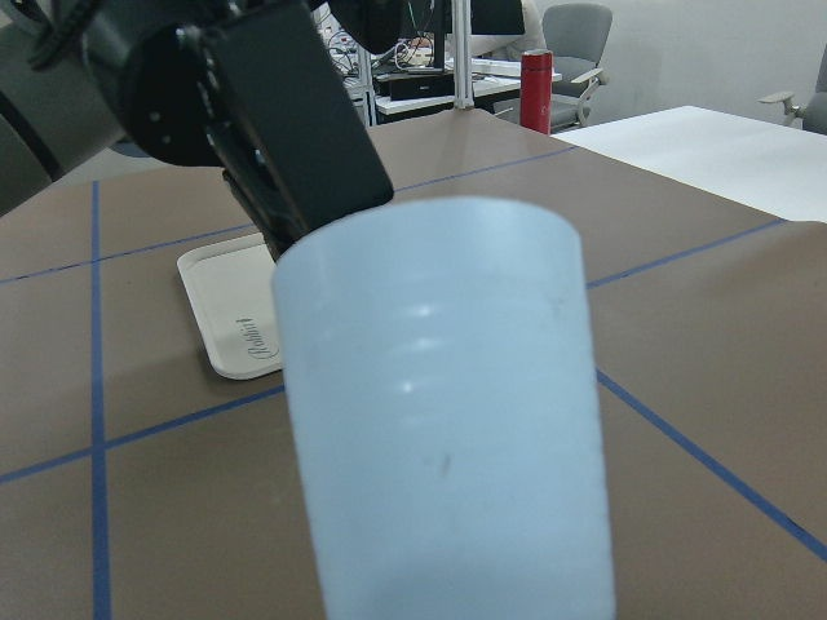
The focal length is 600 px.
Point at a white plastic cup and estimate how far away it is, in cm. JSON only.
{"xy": [434, 315], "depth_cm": 12.3}
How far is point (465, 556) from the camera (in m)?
0.121
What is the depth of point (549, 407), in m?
0.129
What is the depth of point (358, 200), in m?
0.182
